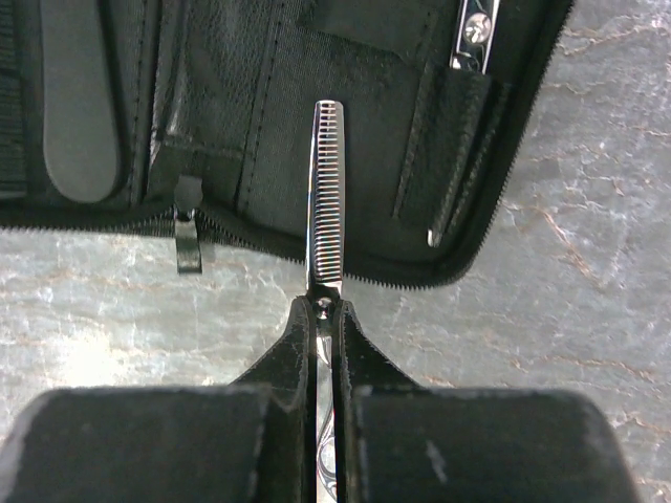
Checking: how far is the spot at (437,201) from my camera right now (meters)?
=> 0.152
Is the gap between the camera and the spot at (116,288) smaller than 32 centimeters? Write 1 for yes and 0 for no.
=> 1
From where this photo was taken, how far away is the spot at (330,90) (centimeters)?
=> 13.8
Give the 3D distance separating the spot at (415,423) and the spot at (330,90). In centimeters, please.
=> 12.6
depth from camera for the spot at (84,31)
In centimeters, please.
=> 12.9
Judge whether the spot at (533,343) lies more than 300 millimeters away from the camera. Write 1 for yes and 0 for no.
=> 0
